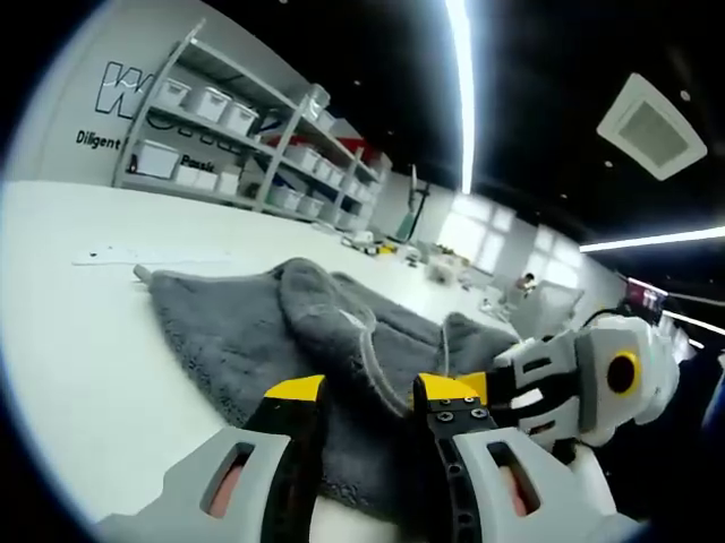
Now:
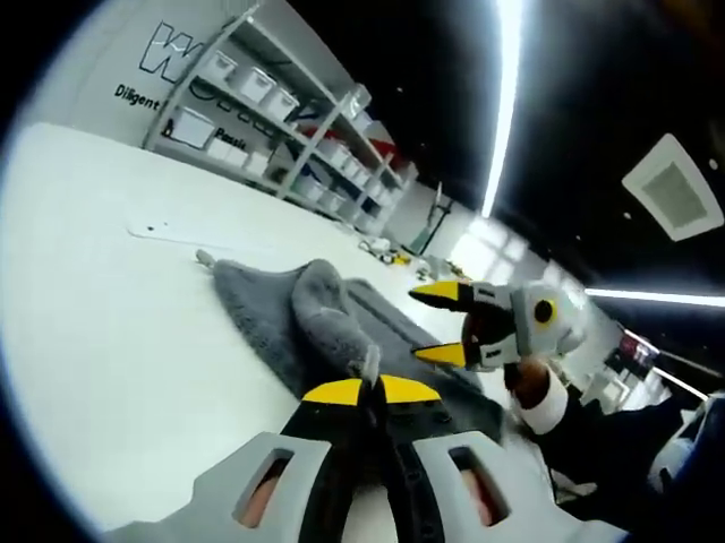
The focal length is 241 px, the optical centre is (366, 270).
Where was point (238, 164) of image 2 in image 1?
[209, 187]
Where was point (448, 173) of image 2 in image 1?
[420, 157]
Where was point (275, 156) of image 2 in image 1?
[245, 172]
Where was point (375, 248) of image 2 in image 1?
[357, 242]
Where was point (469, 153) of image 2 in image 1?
[438, 132]
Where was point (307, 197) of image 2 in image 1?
[284, 207]
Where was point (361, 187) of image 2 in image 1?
[337, 187]
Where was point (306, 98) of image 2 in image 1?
[265, 109]
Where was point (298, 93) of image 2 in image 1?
[257, 105]
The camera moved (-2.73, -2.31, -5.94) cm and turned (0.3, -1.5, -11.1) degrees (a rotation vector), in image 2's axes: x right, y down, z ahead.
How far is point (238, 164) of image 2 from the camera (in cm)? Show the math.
Match in image 1: (209, 187)
Lens distortion: too large to triangulate
Estimated depth ≈ 190.7 cm
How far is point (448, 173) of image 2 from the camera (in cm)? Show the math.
Match in image 1: (420, 157)
Lens distortion: too large to triangulate
Estimated depth ≈ 500.7 cm
